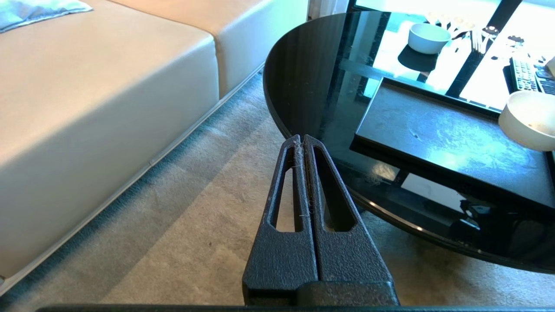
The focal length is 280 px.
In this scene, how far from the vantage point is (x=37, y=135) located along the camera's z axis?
1.790 ft

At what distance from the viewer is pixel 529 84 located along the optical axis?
723mm

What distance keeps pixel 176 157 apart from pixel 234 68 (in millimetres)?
416

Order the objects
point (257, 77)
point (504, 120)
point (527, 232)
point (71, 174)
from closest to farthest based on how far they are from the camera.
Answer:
1. point (527, 232)
2. point (504, 120)
3. point (71, 174)
4. point (257, 77)

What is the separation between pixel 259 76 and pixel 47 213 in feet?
3.749

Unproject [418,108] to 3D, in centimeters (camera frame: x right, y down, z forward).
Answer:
(31.6, -12.0, 63.3)

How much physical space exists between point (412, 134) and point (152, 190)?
0.842 m

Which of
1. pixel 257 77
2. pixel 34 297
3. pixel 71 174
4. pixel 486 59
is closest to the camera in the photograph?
pixel 71 174

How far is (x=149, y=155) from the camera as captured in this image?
86.1 centimetres

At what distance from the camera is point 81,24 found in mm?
859

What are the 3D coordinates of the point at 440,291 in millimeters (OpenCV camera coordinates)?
(468, 371, 809)

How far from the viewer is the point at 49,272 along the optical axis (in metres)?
0.786

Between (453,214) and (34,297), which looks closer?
(453,214)

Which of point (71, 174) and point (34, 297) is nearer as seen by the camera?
point (71, 174)

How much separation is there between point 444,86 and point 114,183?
91.1 cm

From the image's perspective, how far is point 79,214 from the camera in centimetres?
71.0

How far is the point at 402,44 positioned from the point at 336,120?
47.9 cm

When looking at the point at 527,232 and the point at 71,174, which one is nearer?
the point at 527,232

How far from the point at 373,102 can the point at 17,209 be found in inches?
30.30

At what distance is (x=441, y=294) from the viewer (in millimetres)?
804

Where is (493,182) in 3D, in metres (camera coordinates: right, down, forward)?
(0.379, 0.035, 0.495)

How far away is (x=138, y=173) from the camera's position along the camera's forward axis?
2.795 ft

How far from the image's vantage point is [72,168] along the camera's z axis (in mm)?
630
